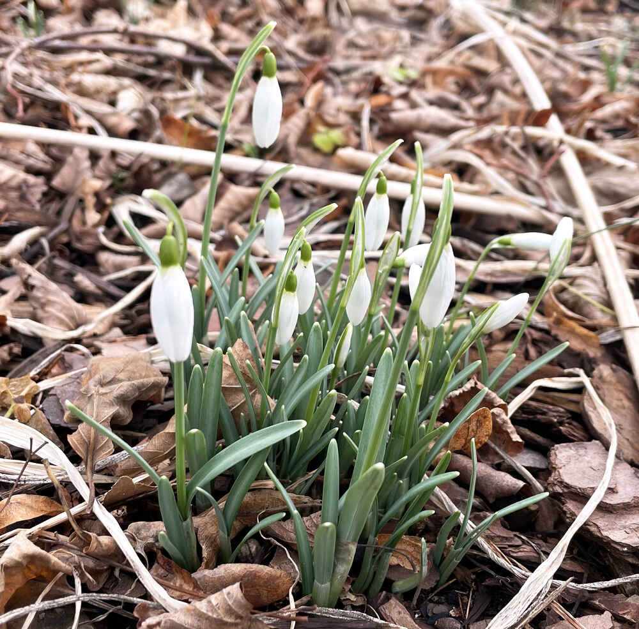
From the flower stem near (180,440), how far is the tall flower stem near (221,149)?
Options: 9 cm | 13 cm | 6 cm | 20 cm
9 cm
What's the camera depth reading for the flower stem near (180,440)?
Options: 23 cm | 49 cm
23 cm
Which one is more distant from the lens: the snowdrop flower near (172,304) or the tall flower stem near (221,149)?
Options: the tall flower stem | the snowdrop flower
the tall flower stem
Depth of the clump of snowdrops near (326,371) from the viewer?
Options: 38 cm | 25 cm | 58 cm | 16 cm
25 cm
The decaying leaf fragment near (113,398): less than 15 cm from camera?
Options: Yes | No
No
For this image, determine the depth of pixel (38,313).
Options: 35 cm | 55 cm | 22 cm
35 cm
